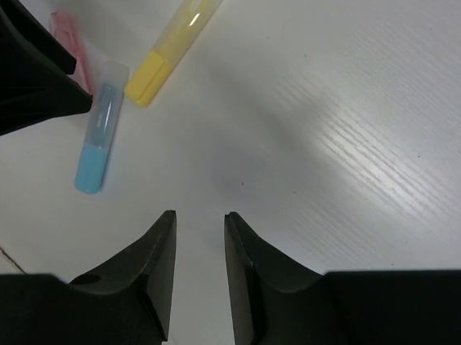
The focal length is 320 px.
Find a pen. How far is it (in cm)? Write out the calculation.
Location: (97, 140)
Edges: (85, 192), (117, 63)
Span in the image = √((117 − 85)² + (192 − 63)²) = 133 px
True span ≈ 11.7 cm
Distance = focal length × true span ÷ span in the image = 320 × 11.7 ÷ 133 = 28.2 cm
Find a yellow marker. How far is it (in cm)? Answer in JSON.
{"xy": [176, 42], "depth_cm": 24.8}
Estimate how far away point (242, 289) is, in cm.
8.4
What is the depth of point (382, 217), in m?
0.235
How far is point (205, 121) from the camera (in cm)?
26.2
